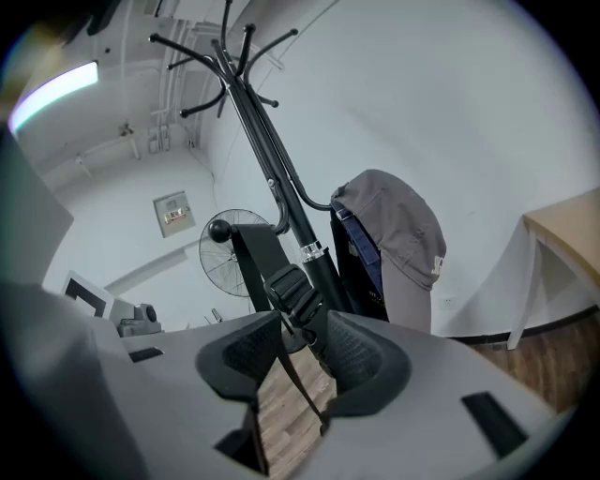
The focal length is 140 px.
Between the surface at [397, 285] and the gray garment seen at [398, 233], what's the distance? Use centimeters. Digits only.
6.9

Between the surface at [382, 257] and the surface at [307, 183], what's the distance? Use centimeters. Digits only.
81.2

Between the surface at [187, 182] and the surface at [181, 185], what's the distance? Use centimeters. Digits only.
11.3

Between the surface at [402, 257] and the surface at [292, 255], what's the distance? Use centimeters. Digits only.
114.9

distance from camera to the gray garment seen at [398, 233]? Use centimeters. Digits only.
16.8

Quick one: depth of the surface at [307, 183]? Use centimeters. Digits only.
87.7

quick check: the surface at [187, 182] or the surface at [402, 257] closer to cam?
surface at [402, 257]

Which one is deeper in the image, the surface at [382, 257] or the surface at [292, 255]?
surface at [292, 255]

